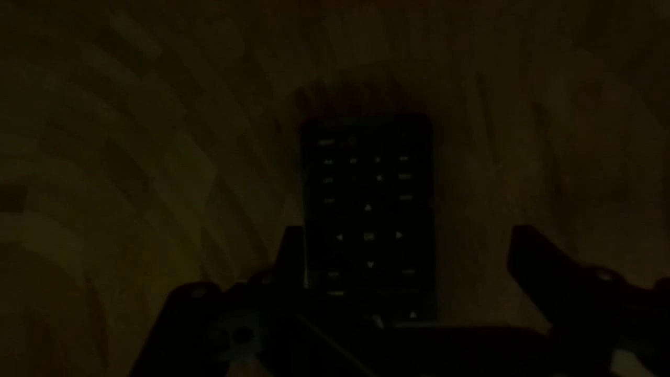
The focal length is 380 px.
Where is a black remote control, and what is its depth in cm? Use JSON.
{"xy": [366, 155], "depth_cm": 16.5}
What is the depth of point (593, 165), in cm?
16.6
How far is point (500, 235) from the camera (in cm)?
18.2
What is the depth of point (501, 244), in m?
0.183
